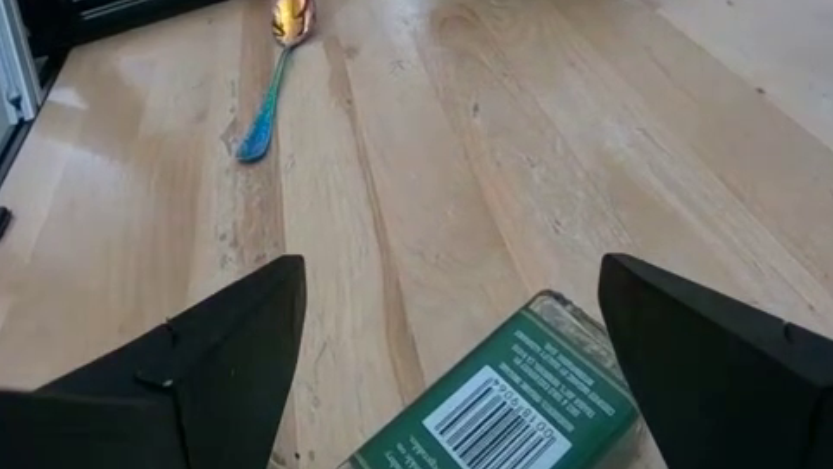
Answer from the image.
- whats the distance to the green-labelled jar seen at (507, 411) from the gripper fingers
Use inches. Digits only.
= 2.0
